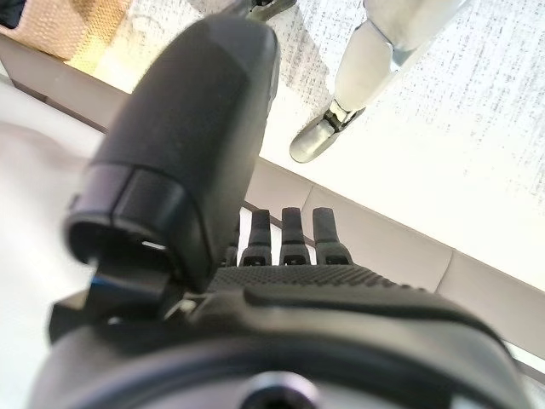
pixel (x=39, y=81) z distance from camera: 0.492 metres
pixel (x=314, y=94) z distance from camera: 0.584 metres
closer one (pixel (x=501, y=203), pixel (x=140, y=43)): pixel (x=501, y=203)
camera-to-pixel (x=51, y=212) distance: 0.287 metres
